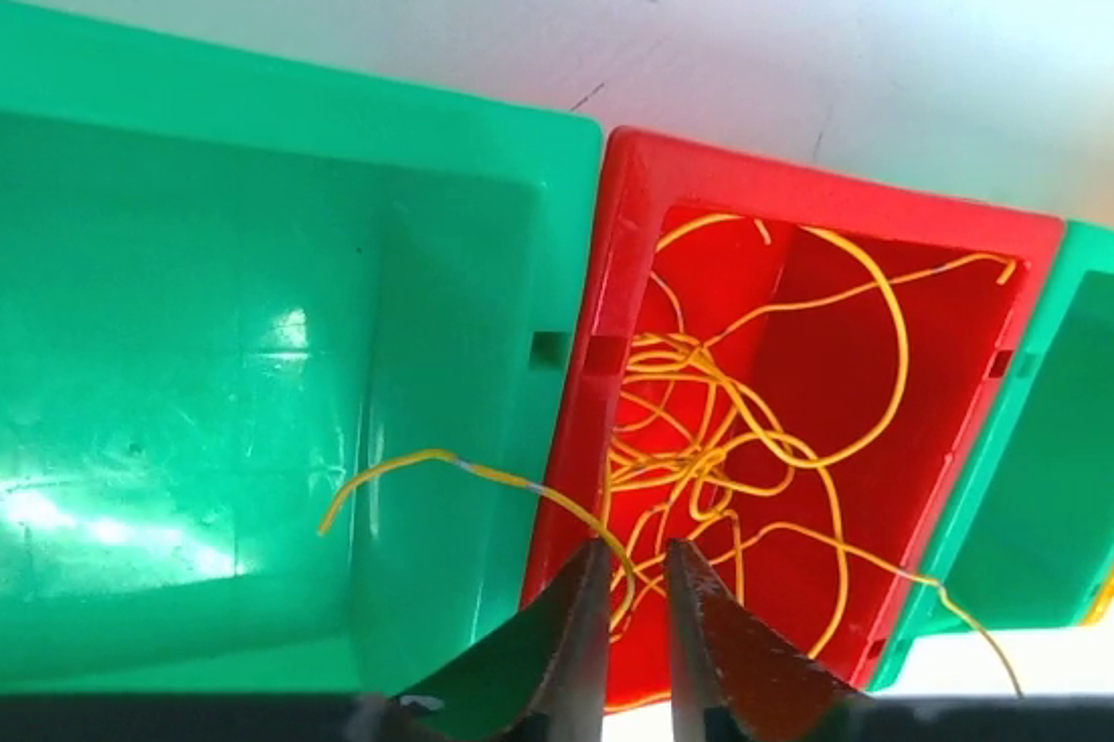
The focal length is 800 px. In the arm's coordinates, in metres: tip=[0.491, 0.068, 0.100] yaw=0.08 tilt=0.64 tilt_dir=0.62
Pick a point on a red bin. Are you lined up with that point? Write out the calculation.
Red bin: pixel (821, 193)
Where the gripper would land, going straight down: (472, 384)
Gap right in the picture ≈ 0.041 m
Gap up in the picture ≈ 0.060 m
Picture right, in the arm's axes = (cos(yaw), sin(yaw)) = (cos(0.08), sin(0.08)) = (0.997, 0.080)
Picture up, in the arm's axes = (-sin(yaw), cos(yaw)) = (-0.080, 0.997)
Move = gap right × picture right + gap up × picture up = 0.041 × (0.997, 0.080) + 0.060 × (-0.080, 0.997) = (0.036, 0.063) m
New position = tip + move = (0.491, 0.068) + (0.036, 0.063) = (0.527, 0.131) m
Length of the move = √(0.036² + 0.063²) = 0.073 m
Lined up (within 0.02 m)? 0.073 ≥ 0.02, so no
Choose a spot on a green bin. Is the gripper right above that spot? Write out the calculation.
Green bin: pixel (195, 328)
Where the gripper would land, going straight down: (472, 384)
Gap right in the picture ≈ -0.058 m
Gap up in the picture ≈ 0.029 m
Picture right, in the arm's axes = (cos(yaw), sin(yaw)) = (cos(0.08), sin(0.08)) = (0.997, 0.080)
Picture up, in the arm's axes = (-sin(yaw), cos(yaw)) = (-0.080, 0.997)
Move = gap right × picture right + gap up × picture up = -0.058 × (0.997, 0.080) + 0.029 × (-0.080, 0.997) = (-0.060, 0.024) m
New position = tip + move = (0.491, 0.068) + (-0.060, 0.024) = (0.431, 0.092) m
Length of the move = √((-0.060)² + 0.024²) = 0.065 m
Lined up (within 0.02 m)? 0.065 ≥ 0.02, so no
